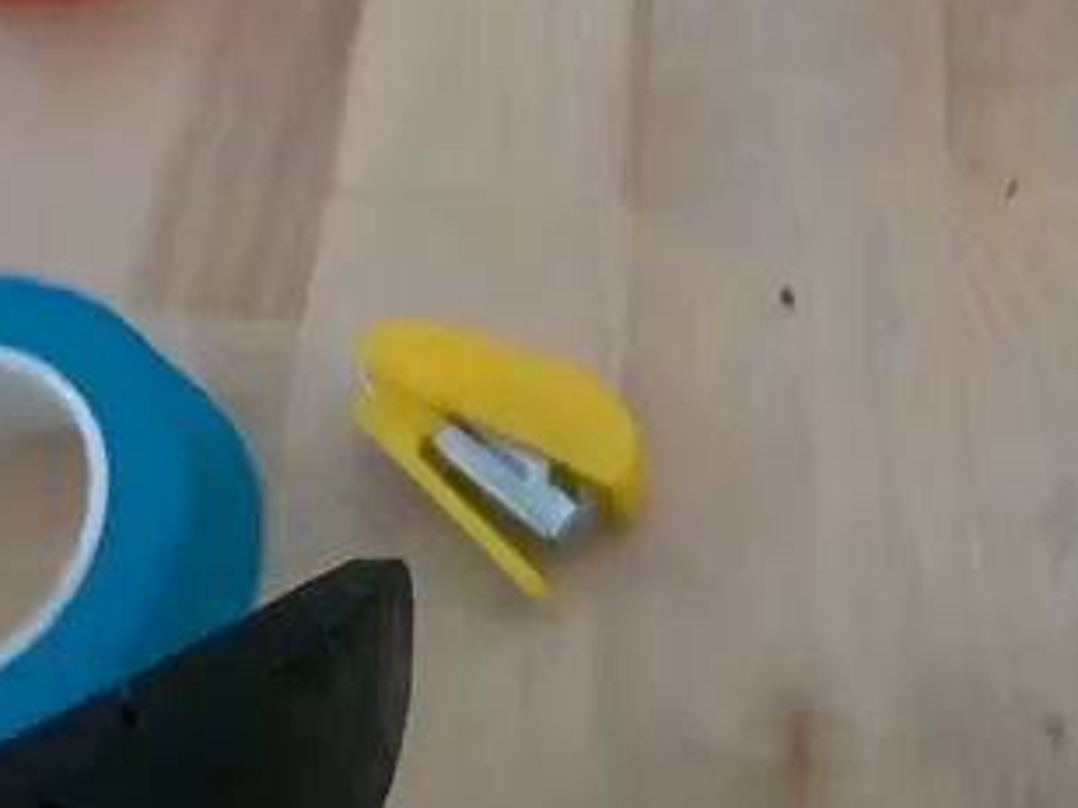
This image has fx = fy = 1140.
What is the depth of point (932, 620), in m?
0.144
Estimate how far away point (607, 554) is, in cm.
14.9
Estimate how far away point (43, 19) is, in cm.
18.7
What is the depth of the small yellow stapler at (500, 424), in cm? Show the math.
Real size ≈ 3.6 cm
Endpoints: (398, 322), (596, 520)
Size in pixels = √((596 − 398)² + (520 − 322)²) = 280 px
Distance from the camera = focal length × real size ÷ size in pixels = 1140 × 3.6 ÷ 280 = 14.7 cm
